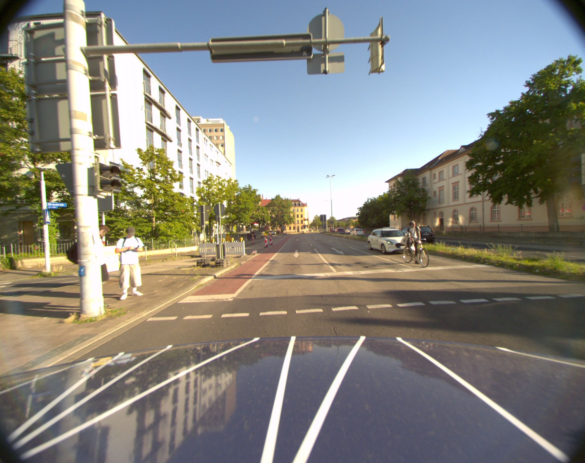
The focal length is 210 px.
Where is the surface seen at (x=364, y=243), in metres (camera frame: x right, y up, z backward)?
(7.04, -0.99, -20.47)

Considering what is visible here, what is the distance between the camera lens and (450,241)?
20625mm

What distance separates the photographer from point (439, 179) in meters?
38.8

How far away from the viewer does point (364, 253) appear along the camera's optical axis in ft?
43.4

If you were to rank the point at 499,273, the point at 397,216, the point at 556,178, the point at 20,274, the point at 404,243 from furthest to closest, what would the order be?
the point at 397,216, the point at 556,178, the point at 20,274, the point at 404,243, the point at 499,273

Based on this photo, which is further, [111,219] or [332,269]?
[111,219]

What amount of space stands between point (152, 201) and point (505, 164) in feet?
104

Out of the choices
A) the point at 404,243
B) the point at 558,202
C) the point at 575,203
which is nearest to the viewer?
the point at 404,243

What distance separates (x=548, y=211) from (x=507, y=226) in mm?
7515

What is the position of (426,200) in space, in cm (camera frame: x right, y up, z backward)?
(2571, 633, -3962)

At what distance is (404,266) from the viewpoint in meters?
8.53

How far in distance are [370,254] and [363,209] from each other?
203 ft

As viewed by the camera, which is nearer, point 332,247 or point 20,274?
point 20,274

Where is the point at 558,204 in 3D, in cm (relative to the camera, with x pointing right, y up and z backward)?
(2723, 302, -2117)

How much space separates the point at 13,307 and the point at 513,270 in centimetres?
1471

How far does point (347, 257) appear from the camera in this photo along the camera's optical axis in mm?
12198

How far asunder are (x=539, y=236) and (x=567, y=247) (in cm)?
678

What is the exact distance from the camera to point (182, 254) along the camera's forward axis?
17.2 metres

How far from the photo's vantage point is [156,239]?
16.4 meters

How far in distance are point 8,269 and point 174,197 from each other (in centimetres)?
910

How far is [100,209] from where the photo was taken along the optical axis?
44.2 ft

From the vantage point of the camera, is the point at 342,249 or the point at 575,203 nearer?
the point at 342,249

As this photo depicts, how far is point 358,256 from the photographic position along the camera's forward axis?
12.5 meters
